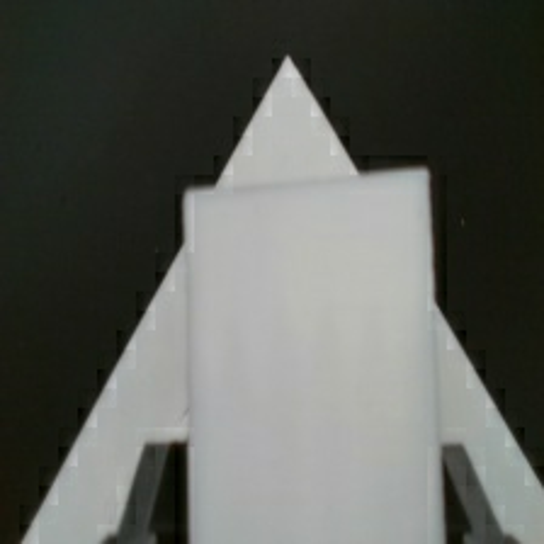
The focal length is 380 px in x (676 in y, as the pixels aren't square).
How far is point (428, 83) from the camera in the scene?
0.144m

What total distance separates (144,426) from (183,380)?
14mm

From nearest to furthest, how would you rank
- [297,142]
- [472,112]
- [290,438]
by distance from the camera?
[290,438] → [297,142] → [472,112]

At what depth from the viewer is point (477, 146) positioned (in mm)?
145

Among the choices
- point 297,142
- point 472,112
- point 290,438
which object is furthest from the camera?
point 472,112

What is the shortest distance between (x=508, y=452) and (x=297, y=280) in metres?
0.082

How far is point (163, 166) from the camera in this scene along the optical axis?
146 millimetres

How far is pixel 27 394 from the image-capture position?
5.77 inches

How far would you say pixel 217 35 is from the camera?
0.476 feet

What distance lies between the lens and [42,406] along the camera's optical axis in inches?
5.77

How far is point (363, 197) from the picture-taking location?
7.6 centimetres

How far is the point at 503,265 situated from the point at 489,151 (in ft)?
0.081

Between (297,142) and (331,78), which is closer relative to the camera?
(297,142)

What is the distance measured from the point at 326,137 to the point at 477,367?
0.263ft

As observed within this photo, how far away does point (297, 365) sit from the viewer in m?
0.076

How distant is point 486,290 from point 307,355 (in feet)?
0.330

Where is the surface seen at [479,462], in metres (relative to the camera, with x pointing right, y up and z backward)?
(0.061, -0.033, -0.116)

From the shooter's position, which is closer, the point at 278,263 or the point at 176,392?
the point at 278,263

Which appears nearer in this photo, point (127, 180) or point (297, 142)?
point (297, 142)

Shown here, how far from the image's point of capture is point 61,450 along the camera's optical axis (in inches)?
5.77

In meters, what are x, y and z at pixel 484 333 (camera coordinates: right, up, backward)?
(0.078, -0.014, -0.145)

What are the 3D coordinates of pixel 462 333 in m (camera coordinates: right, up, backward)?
(0.071, -0.014, -0.146)

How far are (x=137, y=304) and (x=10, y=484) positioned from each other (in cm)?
6.3
